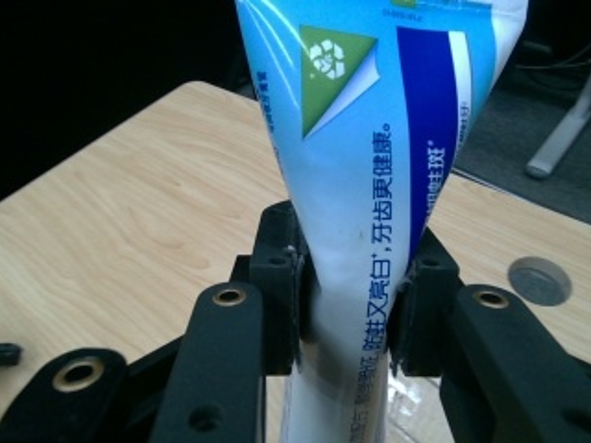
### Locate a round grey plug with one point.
540,281

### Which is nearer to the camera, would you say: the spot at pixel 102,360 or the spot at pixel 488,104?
The spot at pixel 102,360

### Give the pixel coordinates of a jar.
No jar visible

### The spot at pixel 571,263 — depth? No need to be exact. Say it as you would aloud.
Thirty-four centimetres

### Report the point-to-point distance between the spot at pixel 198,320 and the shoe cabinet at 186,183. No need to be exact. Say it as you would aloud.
Not found

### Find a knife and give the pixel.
No knife visible

